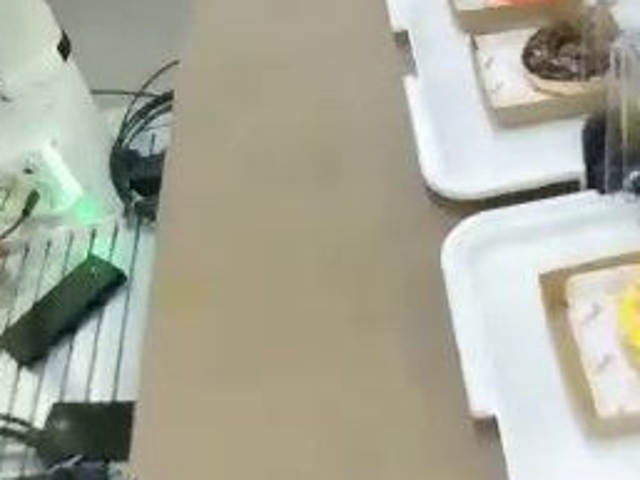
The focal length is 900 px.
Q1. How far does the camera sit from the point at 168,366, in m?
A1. 0.684 meters

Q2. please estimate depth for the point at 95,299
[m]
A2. 0.973 meters

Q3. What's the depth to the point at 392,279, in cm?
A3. 69.2 centimeters

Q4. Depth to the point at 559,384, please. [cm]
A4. 58.0 centimeters

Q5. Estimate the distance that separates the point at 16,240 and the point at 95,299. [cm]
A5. 19.2 centimeters

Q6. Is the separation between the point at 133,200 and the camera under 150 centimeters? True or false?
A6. True

